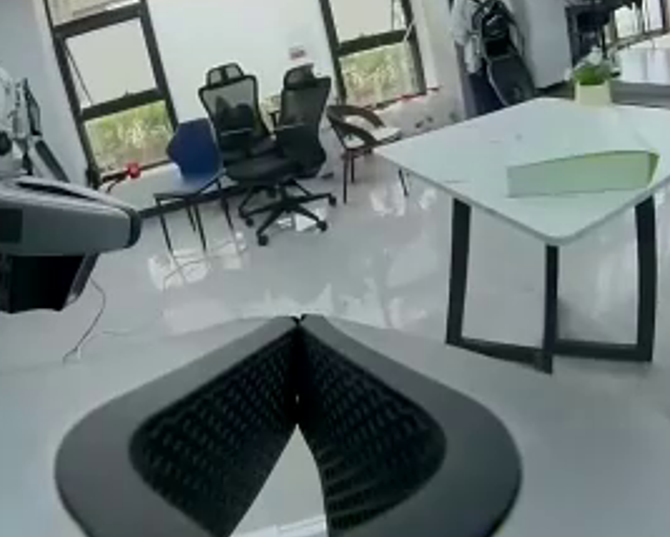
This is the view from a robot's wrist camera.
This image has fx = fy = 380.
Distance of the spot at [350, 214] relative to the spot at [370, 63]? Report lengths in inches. Around 77.4 inches
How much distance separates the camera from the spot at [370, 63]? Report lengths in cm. Around 347.9 centimeters
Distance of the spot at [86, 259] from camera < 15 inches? Yes
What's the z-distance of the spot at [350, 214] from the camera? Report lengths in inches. Around 100.1 inches
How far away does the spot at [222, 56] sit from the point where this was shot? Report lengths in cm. Around 302.0 centimeters
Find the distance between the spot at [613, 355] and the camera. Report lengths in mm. Around 1132 millimeters
